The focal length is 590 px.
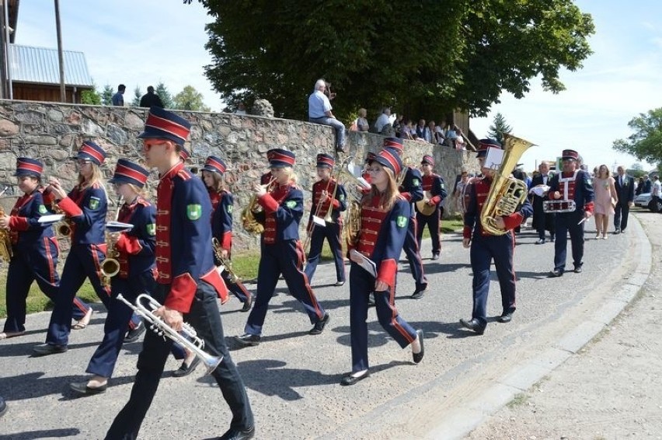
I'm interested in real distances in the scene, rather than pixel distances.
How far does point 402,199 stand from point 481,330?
7.16 feet

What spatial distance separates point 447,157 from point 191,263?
62.2 feet

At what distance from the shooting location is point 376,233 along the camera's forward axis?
193 inches

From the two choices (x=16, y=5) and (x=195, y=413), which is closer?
(x=195, y=413)

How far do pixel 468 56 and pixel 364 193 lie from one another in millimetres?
18611

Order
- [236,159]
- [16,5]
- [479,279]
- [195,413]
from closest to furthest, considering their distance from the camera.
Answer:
[195,413]
[479,279]
[236,159]
[16,5]

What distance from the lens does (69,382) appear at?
489 centimetres

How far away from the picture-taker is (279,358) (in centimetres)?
550

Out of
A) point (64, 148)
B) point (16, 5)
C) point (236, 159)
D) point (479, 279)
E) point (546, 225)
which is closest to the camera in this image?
point (479, 279)

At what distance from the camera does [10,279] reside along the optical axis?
6.18 meters

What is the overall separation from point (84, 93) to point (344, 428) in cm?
3929

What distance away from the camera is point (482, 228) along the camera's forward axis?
6703 millimetres

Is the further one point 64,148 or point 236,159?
point 236,159

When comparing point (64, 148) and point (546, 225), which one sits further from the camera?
point (546, 225)

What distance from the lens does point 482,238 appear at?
22.0 feet

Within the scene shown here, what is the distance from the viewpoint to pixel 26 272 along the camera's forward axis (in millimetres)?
6238

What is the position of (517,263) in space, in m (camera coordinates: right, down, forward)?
(3.54, 0.82, 11.14)

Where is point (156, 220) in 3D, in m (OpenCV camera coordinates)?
(-1.09, 0.00, 3.65)

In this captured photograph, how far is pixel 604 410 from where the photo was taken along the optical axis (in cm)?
436

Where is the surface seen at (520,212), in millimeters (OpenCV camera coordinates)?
(2113, -82, 6543)

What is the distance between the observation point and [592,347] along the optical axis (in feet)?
19.4

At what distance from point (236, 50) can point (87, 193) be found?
16.9 metres

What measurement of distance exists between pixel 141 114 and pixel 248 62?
16062mm
